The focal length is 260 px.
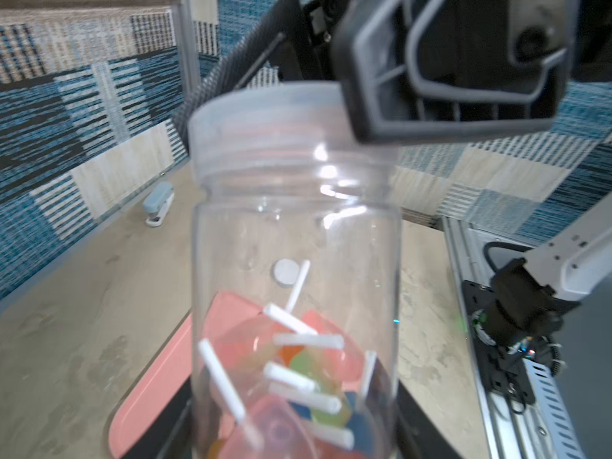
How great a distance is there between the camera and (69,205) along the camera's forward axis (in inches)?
18.20

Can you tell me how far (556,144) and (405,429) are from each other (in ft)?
2.283

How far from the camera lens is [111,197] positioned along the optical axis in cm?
54.3

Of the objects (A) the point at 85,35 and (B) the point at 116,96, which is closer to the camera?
(A) the point at 85,35

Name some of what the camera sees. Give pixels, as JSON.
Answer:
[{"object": "lid", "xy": [269, 116]}, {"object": "candies", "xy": [297, 366]}, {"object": "clear jar", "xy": [294, 238]}]

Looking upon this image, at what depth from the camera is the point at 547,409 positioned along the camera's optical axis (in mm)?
391

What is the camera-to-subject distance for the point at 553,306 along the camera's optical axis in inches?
13.76

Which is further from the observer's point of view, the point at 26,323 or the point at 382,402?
the point at 26,323

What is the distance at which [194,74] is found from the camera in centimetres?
63.7

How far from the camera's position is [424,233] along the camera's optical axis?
635 millimetres

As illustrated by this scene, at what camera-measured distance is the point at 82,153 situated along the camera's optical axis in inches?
18.04

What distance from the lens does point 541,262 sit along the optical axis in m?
0.361

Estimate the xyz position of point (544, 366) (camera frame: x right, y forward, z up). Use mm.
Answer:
(380, 432, -204)

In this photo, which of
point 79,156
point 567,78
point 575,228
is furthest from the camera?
point 79,156

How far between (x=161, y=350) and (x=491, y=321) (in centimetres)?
50.8

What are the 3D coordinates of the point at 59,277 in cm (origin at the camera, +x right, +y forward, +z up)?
(-41.4, 41.5, -7.6)

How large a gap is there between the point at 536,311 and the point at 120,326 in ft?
1.928

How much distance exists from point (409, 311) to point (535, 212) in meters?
0.420
